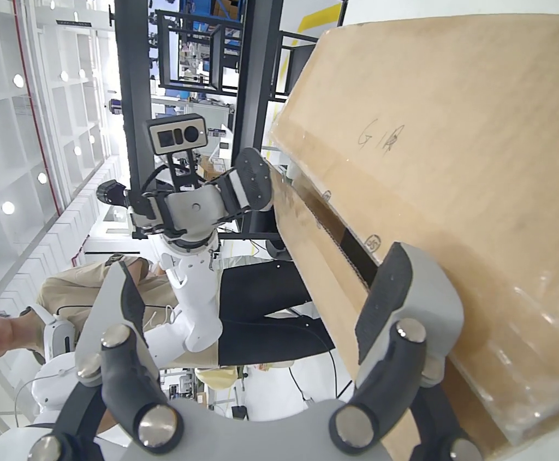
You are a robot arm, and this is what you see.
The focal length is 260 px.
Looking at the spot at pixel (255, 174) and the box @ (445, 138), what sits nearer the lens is the box @ (445, 138).
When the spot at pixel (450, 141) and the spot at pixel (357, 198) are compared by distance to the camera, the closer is the spot at pixel (450, 141).
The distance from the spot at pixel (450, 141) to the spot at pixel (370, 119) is 5.7 cm.
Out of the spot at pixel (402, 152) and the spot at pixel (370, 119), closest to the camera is the spot at pixel (402, 152).
